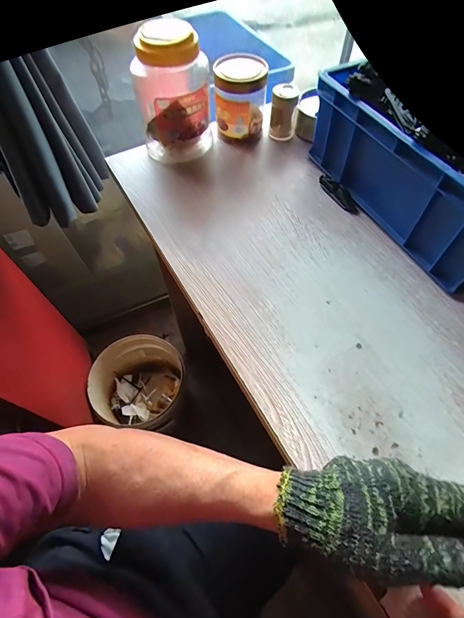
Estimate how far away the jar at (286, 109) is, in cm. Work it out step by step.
Edge pixels: (286, 83), (281, 141)
Physical size ≈ 10.1 cm
Apparent size = √((286 − 281)² + (141 − 83)²) = 58 px
Focal length ≈ 330 px
Distance = focal length × physical size / apparent size = 330 × 10.1 / 58 = 57.5 cm
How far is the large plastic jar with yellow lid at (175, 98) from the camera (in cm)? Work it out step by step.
Edge pixels: (167, 17), (174, 163)
Physical size ≈ 23.2 cm
Apparent size = √((174 − 167)² + (163 − 17)²) = 146 px
Distance = focal length × physical size / apparent size = 330 × 23.2 / 146 = 52.4 cm
